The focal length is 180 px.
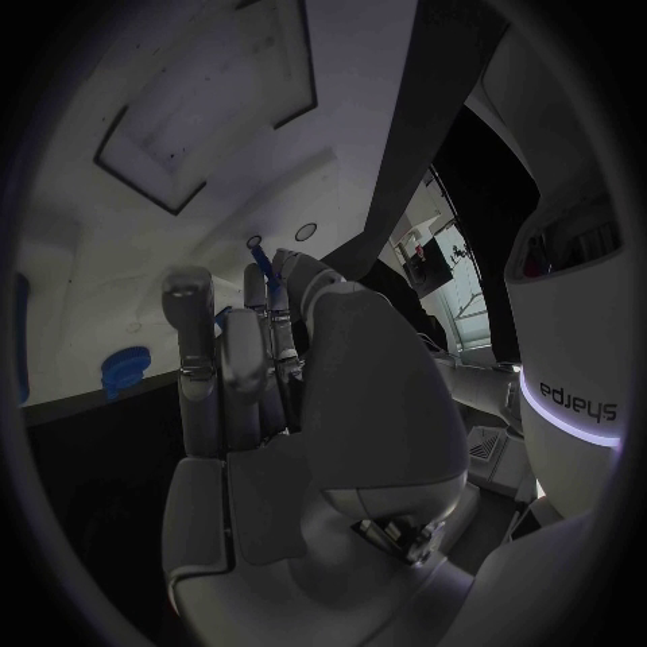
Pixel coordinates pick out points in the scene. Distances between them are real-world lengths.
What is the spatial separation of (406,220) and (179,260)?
63.58 inches

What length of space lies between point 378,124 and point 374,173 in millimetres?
50

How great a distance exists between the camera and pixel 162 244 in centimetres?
7.7

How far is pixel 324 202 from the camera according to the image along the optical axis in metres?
0.136

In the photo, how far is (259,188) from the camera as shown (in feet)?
0.293

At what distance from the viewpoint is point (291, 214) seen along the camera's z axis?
0.128m

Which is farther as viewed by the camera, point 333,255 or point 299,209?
point 333,255

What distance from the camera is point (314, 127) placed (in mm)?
72

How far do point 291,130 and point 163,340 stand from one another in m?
0.207

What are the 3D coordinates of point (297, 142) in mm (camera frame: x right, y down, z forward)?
(-11, -74, 76)

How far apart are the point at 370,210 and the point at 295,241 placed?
0.104 m

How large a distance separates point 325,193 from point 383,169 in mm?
63

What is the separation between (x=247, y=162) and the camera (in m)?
0.071

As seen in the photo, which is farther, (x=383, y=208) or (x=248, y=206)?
(x=383, y=208)

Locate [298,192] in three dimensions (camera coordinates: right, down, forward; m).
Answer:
(-0.013, -0.070, 0.109)

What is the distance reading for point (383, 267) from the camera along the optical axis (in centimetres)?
143.2

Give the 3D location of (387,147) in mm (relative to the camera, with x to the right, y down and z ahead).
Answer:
(55, -111, 112)

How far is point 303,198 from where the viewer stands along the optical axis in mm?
118

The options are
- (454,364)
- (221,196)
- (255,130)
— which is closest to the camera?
(255,130)

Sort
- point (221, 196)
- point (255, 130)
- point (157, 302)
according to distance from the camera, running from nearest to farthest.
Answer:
point (255, 130)
point (221, 196)
point (157, 302)

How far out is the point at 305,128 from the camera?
0.071 m

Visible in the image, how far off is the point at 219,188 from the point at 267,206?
0.037 meters

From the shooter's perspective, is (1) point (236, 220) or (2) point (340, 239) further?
(2) point (340, 239)
